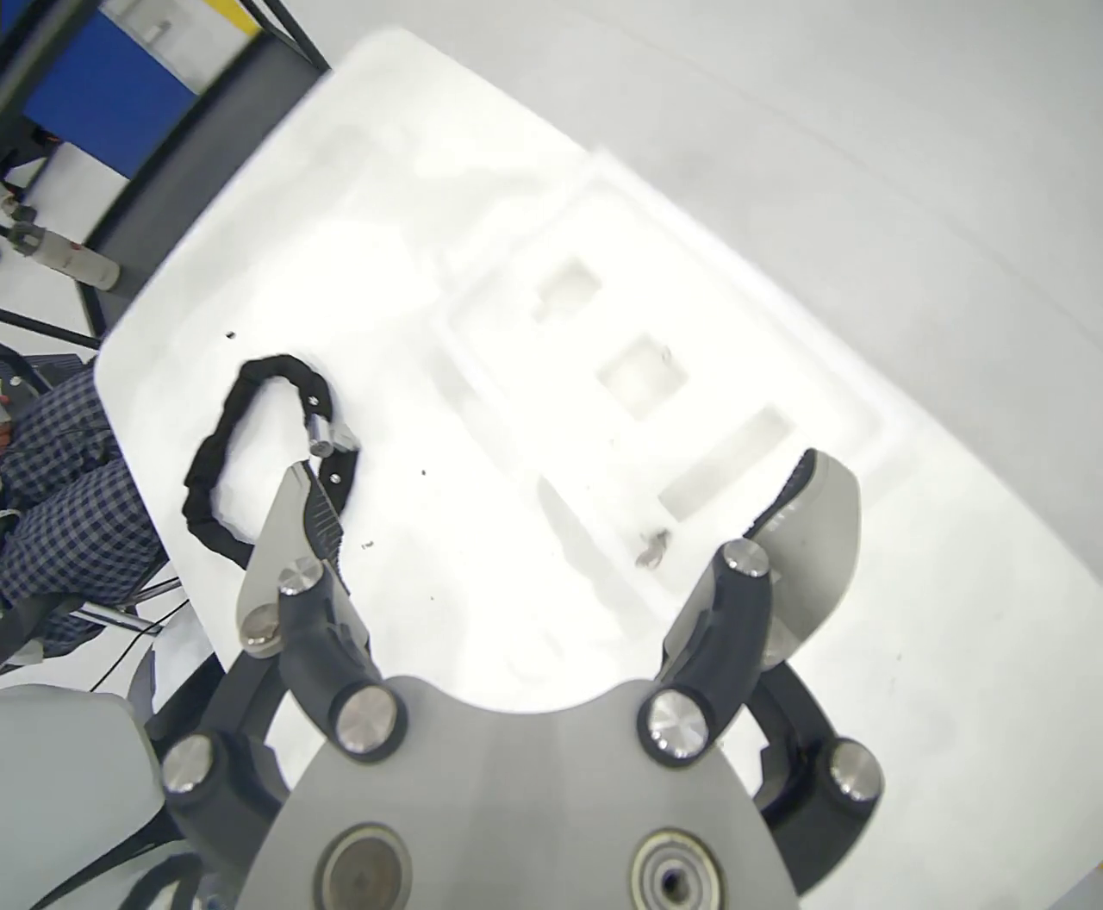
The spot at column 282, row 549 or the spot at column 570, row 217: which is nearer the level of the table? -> Of the spot at column 282, row 549 and the spot at column 570, row 217, the spot at column 570, row 217 is lower.
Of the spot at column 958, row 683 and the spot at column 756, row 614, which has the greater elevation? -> The one that's higher is the spot at column 756, row 614.
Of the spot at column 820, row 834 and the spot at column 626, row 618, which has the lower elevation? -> Of the spot at column 820, row 834 and the spot at column 626, row 618, the spot at column 626, row 618 is lower.
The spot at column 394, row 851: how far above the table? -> Measured up from the table, the spot at column 394, row 851 is at 11.0 inches.
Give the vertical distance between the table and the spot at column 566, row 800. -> The spot at column 566, row 800 is 10.6 inches above the table.
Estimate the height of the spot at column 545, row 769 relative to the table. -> Measured up from the table, the spot at column 545, row 769 is at 10.5 inches.
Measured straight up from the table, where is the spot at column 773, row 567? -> Relative to the table, the height of the spot at column 773, row 567 is 9.0 inches.
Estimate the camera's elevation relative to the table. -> The lens's height over the table is 12.8 inches.
